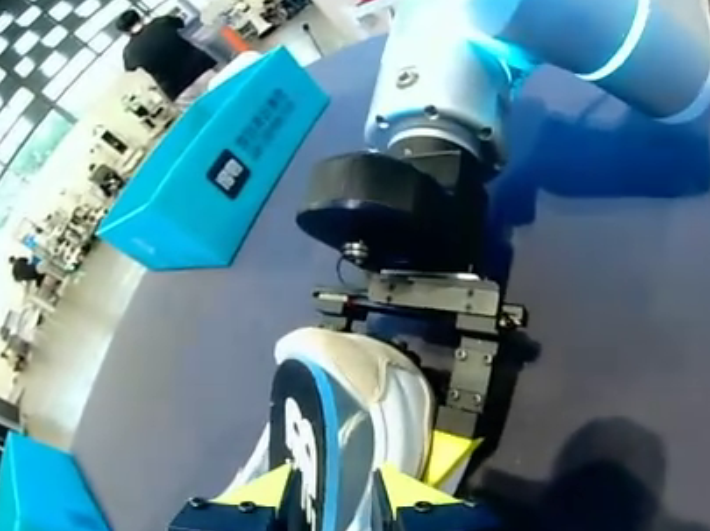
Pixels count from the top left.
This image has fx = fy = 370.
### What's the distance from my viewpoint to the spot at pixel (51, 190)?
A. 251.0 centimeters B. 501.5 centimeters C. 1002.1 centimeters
B.

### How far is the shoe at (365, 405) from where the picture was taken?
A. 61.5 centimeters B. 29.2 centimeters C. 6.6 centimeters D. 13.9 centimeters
D.

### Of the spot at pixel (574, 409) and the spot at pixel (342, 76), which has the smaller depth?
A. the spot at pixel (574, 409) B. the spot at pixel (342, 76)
A.

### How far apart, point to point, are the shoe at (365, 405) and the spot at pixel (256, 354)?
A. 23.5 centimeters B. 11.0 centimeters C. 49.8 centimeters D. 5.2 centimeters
A.

